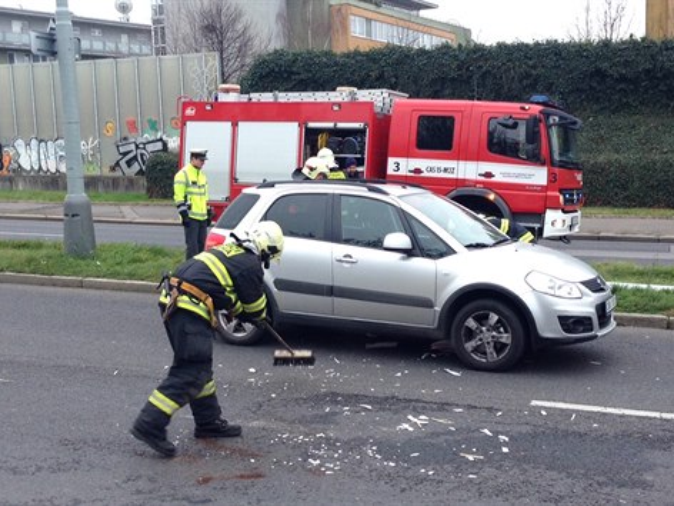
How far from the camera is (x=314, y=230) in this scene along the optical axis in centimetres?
846

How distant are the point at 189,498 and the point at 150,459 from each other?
73cm

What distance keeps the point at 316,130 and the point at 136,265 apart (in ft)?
13.6

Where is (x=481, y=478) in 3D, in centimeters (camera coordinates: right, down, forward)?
(85, 132, 526)

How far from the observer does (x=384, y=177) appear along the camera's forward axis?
49.1ft

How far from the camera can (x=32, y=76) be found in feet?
120

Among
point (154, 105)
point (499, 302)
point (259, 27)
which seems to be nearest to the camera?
point (499, 302)

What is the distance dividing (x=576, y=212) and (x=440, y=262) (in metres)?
7.65

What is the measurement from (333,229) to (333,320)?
857 millimetres

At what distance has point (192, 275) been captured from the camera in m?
5.66

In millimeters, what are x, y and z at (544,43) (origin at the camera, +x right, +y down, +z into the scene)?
(6349, -6395, 27360)

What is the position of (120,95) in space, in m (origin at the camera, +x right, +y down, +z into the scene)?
(-8.37, -6.10, 34.38)

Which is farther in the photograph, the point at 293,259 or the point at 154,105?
the point at 154,105

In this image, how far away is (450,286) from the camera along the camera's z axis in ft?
25.3

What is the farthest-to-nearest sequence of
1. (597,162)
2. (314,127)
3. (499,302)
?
(597,162) > (314,127) > (499,302)

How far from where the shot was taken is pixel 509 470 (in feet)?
17.6

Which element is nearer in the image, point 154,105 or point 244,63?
point 154,105

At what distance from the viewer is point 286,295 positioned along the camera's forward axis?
8463 millimetres

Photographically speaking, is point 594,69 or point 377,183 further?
point 594,69

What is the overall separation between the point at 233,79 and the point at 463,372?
109 ft

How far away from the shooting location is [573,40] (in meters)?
27.7

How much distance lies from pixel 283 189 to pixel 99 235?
12.1 metres

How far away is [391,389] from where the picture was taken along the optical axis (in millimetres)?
7156
